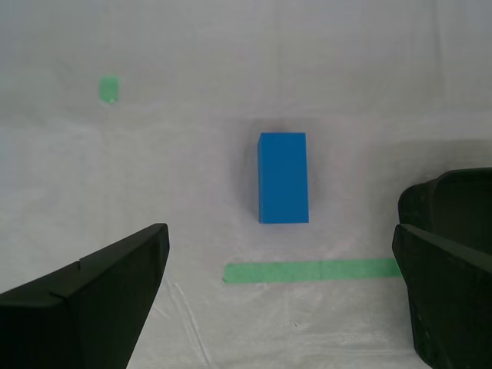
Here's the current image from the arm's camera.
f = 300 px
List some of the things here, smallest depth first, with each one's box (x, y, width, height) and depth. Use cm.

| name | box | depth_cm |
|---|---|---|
| blue rectangular block | [258, 133, 51, 91] | 26.1 |
| green tape strip | [223, 258, 179, 26] | 28.6 |
| green tape strip | [98, 75, 21, 29] | 29.6 |

